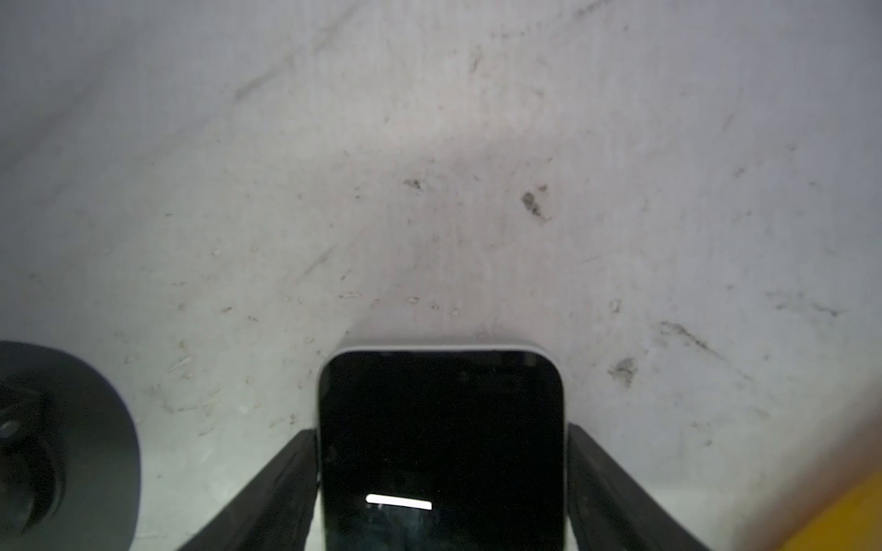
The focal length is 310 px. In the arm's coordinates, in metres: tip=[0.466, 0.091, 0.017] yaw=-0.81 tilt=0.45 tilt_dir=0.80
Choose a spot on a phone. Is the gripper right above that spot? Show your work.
Phone: pixel (441, 453)
Spot straight below the gripper: (437, 445)
Gap right in the image ≈ 0.001 m
Gap up in the image ≈ 0.001 m
Image right, in the arm's axes = (cos(yaw), sin(yaw)) = (cos(-0.81), sin(-0.81)) = (0.689, -0.724)
Image up, in the arm's axes = (-sin(yaw), cos(yaw)) = (0.724, 0.689)
Move = gap right × image right + gap up × image up = 0.001 × (0.689, -0.724) + 0.001 × (0.724, 0.689) = (0.001, 0.000) m
Target = tip + move = (0.466, 0.091) + (0.001, 0.000) = (0.467, 0.091) m
Length of the move = √(0.001² + 0.000²) = 0.001 m
Lined up (within 0.02 m)? 0.001 < 0.02, so yes
